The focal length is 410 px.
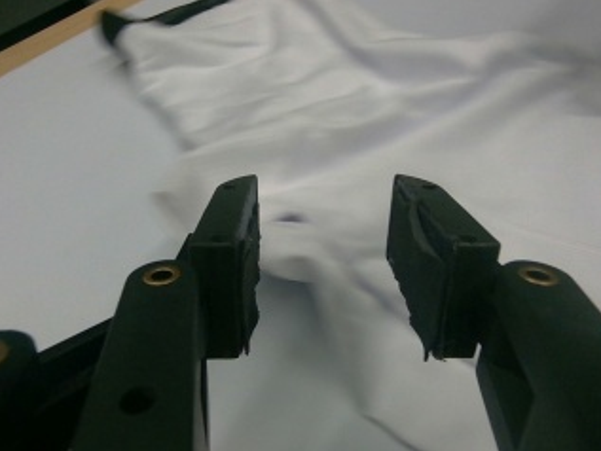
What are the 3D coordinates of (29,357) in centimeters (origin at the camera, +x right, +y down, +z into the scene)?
(-4.0, 2.0, 6.0)

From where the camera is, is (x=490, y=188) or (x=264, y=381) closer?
(x=264, y=381)

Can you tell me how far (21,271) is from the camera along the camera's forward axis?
0.657ft

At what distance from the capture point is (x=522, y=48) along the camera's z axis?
0.933 ft

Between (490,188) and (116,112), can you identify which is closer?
(490,188)

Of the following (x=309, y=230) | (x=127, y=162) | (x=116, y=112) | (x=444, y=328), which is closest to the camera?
(x=444, y=328)

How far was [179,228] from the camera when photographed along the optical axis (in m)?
0.208

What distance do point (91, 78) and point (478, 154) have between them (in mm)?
280

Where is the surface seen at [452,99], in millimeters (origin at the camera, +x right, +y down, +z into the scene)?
(94, -78, 255)

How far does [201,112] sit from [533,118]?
202mm

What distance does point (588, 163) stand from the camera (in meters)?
0.211

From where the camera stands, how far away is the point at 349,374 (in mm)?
155

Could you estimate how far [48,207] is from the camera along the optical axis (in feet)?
0.744

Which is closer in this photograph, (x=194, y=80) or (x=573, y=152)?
(x=573, y=152)

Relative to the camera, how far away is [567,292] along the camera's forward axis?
0.232 ft

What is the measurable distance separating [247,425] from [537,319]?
0.379ft

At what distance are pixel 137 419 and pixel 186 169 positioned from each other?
0.655 ft

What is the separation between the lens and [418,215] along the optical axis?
0.308 feet

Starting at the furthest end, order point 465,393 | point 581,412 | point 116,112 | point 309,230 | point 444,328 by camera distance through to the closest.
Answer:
1. point 116,112
2. point 309,230
3. point 465,393
4. point 444,328
5. point 581,412

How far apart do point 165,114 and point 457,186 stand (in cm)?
18.8

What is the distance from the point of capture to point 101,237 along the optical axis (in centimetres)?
20.9

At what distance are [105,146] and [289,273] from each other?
0.512 ft

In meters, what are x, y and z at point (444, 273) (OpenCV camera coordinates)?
(0.027, 0.009, 0.079)
